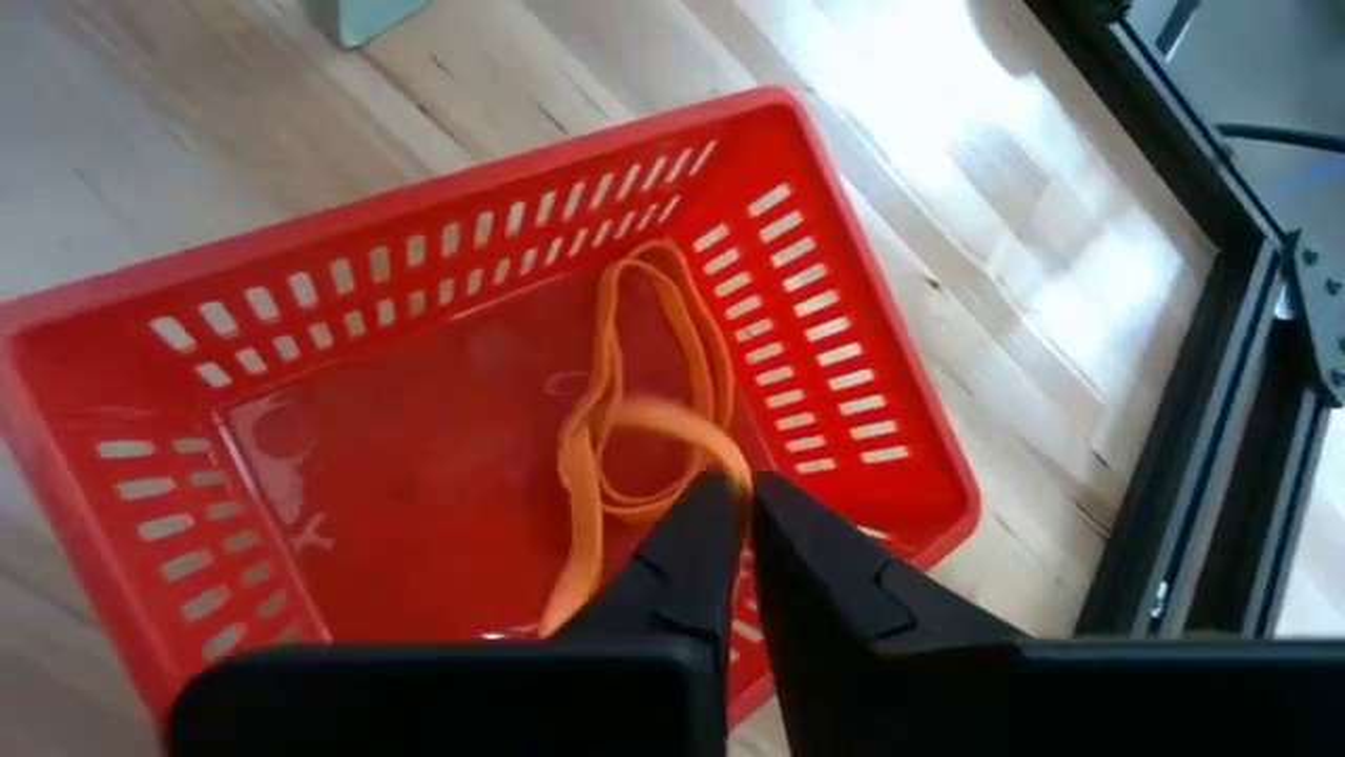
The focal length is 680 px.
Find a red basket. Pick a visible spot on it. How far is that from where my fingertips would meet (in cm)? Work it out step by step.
Where the fingertips would meet: at (753, 493), depth ≈ 10.9 cm
Red basket: at (440, 421), depth ≈ 16.6 cm
Ahead = object depth - fingertip depth = 16.6 - 10.9 = 5.7 cm
Right of the fingertips ≈ -7.1 cm
Down from the fingertips ≈ -0.8 cm
Straight-line distance = √(ahead² + right² + down²) = √(5.7² + (-7.1)² + (-0.8)²) = 9.1 cm
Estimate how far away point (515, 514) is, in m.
0.171
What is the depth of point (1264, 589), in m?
0.271
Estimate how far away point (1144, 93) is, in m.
0.295
